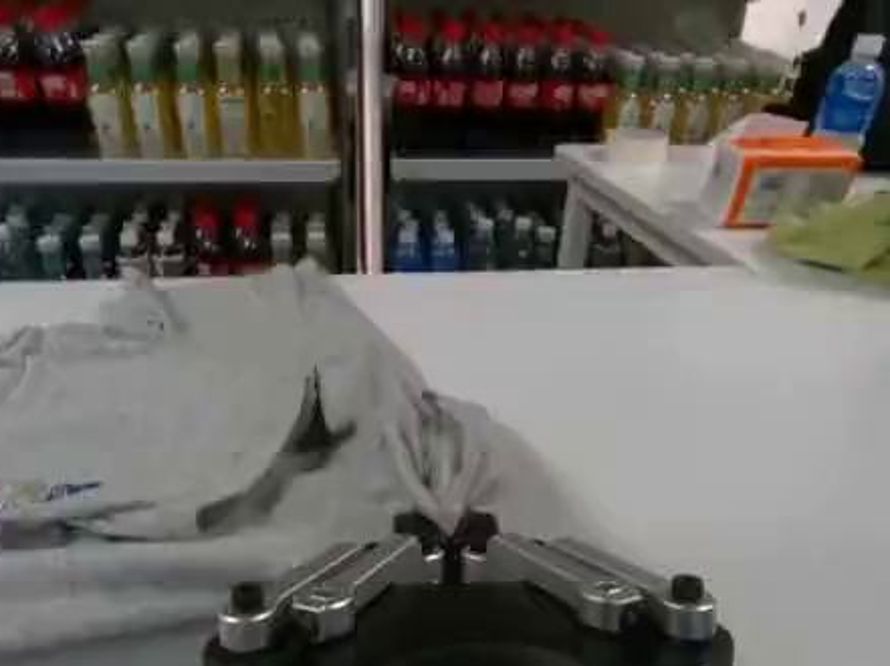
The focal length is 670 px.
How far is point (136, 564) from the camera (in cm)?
25.8
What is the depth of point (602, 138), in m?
1.34
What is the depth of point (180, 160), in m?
1.21
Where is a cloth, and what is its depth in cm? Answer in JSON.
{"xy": [880, 235], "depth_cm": 64.6}
